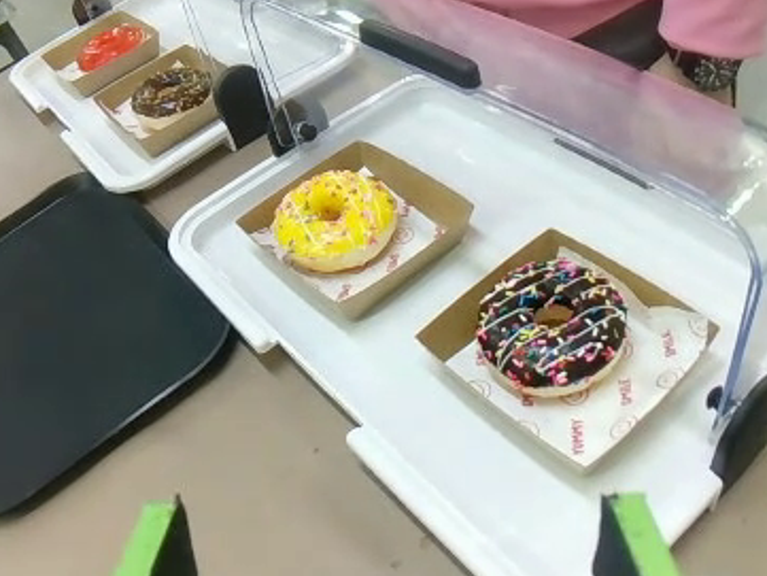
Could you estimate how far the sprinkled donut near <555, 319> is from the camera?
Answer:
445 millimeters
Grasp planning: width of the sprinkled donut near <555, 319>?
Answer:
88 millimeters
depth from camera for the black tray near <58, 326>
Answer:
610 millimeters
